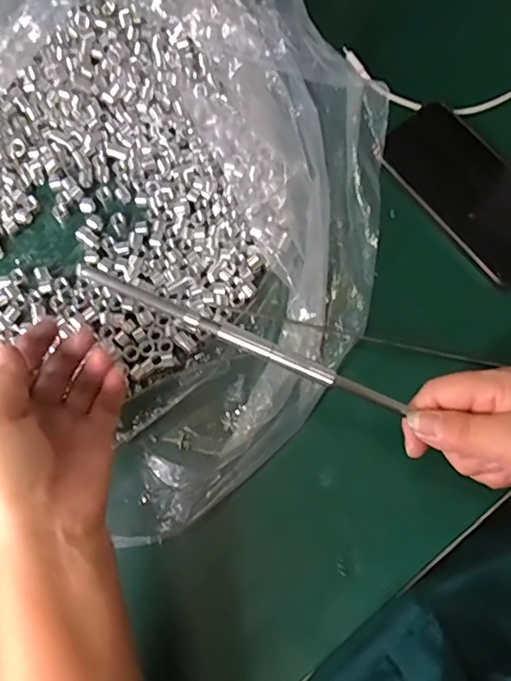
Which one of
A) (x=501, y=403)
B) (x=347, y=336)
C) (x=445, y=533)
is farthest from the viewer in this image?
(x=347, y=336)

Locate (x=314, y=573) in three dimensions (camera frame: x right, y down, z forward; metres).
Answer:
(0.040, 0.157, 0.378)

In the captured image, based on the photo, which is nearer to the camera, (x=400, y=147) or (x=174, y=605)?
(x=174, y=605)

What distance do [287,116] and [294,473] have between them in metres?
0.272

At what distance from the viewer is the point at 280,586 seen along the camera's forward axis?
1.233 feet

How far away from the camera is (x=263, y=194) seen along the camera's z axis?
0.435 meters

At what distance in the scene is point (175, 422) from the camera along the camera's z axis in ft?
1.322

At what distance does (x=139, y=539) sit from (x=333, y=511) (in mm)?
134

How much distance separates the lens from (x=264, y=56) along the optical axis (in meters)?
0.431

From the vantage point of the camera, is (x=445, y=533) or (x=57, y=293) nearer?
(x=445, y=533)

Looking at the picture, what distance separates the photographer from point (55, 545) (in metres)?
0.280

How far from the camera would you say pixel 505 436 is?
12.33 inches

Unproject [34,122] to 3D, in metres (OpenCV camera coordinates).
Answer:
(-0.183, -0.180, 0.455)

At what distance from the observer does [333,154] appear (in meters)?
0.442

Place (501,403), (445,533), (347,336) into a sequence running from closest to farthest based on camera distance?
(501,403) → (445,533) → (347,336)

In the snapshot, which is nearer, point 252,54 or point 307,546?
point 307,546

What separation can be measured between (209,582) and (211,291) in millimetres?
206

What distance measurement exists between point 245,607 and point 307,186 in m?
0.304

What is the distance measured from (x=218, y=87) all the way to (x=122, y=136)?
0.089 metres

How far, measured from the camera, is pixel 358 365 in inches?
16.61

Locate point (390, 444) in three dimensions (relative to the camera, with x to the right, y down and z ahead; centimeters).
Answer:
(9.3, 7.1, 38.7)

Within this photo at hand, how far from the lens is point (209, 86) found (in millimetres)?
439

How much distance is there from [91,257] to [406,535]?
11.97 inches
